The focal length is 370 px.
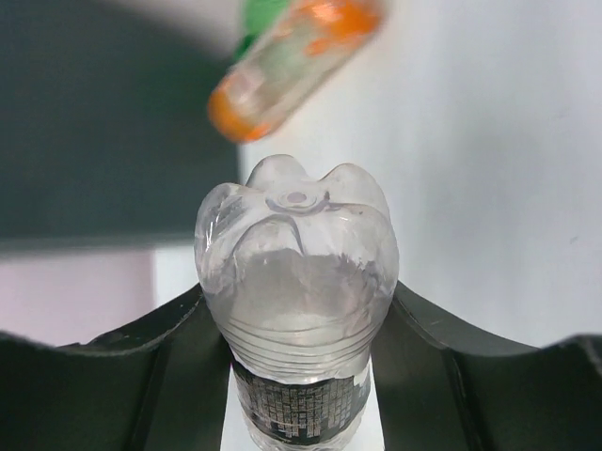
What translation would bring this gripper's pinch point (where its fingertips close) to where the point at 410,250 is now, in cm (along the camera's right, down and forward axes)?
(7.8, 0.0, 12.0)

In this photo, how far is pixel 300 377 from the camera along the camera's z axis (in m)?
0.106

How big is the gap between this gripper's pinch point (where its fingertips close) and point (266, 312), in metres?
0.050

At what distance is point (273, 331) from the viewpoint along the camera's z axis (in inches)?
3.94

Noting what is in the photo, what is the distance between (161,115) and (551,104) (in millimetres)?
331

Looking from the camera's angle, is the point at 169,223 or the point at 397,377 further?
the point at 169,223

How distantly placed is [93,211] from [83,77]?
12.0cm

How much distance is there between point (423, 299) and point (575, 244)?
0.481 feet

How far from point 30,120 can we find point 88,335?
0.429 m

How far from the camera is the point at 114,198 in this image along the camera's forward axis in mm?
325

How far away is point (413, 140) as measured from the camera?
0.882 ft

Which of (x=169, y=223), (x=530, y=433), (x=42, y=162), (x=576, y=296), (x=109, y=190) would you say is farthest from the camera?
(x=169, y=223)

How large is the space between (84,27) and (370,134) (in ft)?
0.901

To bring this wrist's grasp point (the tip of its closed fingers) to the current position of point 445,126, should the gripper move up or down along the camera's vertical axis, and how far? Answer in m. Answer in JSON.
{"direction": "up", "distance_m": 0.086}

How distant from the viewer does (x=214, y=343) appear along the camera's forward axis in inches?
4.18

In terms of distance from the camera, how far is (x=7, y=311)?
0.532 metres

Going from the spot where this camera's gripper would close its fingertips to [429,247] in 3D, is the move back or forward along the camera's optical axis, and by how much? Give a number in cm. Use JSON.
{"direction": "forward", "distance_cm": 10.9}

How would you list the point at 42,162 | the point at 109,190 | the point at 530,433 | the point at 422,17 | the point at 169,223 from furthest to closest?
the point at 169,223 → the point at 109,190 → the point at 42,162 → the point at 422,17 → the point at 530,433

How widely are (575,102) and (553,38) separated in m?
0.040

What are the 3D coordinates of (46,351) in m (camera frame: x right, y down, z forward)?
(-0.029, 0.014, 0.041)

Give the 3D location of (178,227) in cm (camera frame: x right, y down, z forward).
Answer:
(-12.7, 0.0, 36.9)

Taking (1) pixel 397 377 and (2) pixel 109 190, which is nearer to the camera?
(1) pixel 397 377

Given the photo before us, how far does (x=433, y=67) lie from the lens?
25.8 cm

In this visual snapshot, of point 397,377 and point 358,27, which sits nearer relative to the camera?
point 397,377

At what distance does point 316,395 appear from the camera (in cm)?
11.1

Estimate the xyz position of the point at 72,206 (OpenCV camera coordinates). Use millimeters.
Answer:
(-191, -18, 300)

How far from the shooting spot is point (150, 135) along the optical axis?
0.357 meters
